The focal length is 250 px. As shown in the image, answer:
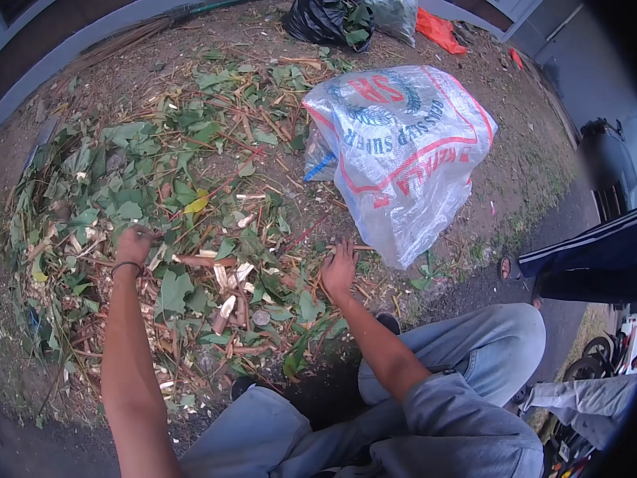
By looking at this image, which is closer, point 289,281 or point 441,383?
point 441,383

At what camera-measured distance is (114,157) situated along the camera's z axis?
1.651 ft

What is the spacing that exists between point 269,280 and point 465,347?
43.1 cm

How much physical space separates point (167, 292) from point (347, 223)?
0.52 metres

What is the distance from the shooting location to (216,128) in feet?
2.07

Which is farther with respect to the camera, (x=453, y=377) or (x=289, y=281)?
(x=289, y=281)

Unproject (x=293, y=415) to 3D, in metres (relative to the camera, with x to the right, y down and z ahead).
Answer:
(-0.043, 0.391, 0.436)

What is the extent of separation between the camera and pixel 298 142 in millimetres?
706

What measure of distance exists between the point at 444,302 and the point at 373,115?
62.7 centimetres

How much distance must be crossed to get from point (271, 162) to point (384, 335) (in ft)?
1.81

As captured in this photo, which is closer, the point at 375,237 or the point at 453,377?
the point at 453,377

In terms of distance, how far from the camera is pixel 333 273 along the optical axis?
1.960 ft

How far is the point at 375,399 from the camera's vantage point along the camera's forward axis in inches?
18.74

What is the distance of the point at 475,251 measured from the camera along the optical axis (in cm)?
82.9

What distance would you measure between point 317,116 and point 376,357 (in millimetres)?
466

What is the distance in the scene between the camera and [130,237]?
360 millimetres

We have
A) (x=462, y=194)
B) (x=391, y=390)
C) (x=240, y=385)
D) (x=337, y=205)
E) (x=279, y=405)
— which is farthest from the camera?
(x=337, y=205)

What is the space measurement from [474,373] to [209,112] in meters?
0.90

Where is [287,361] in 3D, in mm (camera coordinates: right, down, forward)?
(-74, 318, 577)

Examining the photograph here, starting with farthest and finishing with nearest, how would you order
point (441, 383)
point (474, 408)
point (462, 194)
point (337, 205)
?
point (337, 205), point (462, 194), point (441, 383), point (474, 408)

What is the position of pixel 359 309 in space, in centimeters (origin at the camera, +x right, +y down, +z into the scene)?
(8.8, 14.6, 49.1)

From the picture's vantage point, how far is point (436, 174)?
47.0 cm

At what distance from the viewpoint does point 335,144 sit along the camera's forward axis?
0.49 m
